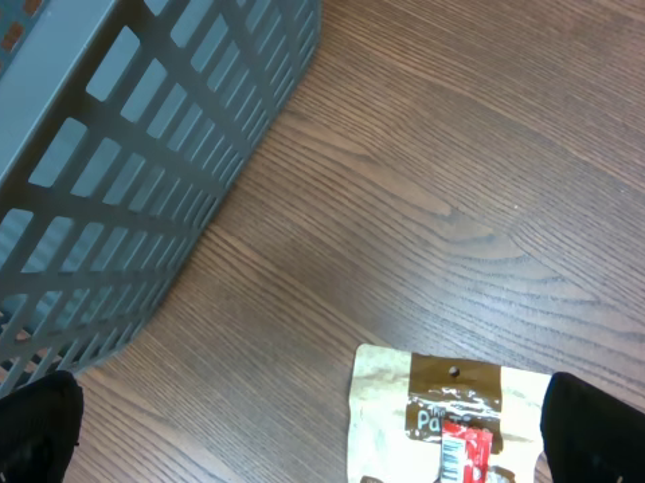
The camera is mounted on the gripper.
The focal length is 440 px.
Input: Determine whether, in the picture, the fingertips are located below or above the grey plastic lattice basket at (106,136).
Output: below
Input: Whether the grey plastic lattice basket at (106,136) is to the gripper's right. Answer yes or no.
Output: no
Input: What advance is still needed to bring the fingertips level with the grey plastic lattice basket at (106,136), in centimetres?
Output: 9.6
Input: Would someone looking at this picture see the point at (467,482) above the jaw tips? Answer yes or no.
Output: no
